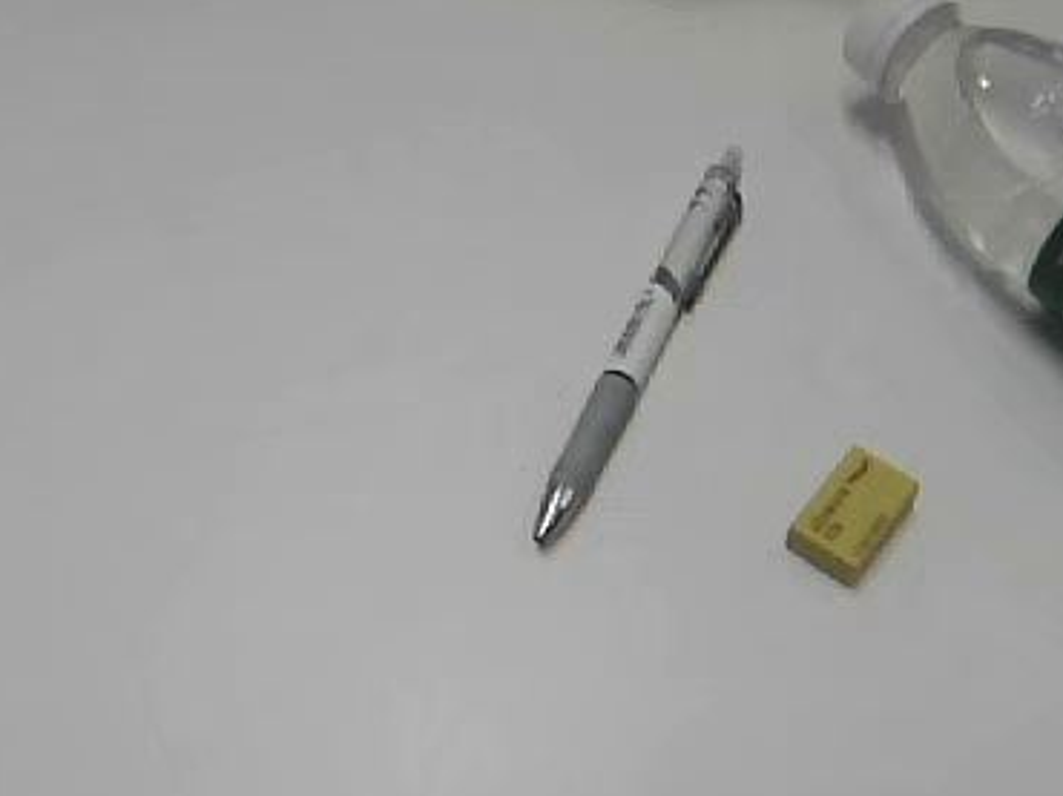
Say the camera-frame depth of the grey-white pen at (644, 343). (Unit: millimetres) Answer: 396 mm
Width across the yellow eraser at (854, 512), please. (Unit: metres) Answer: 0.023 m
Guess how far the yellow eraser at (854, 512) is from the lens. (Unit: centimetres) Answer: 37.0 cm
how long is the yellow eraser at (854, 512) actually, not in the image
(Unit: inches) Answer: 1.4 in
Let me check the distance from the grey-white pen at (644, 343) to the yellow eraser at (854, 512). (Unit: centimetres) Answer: 7.8 cm
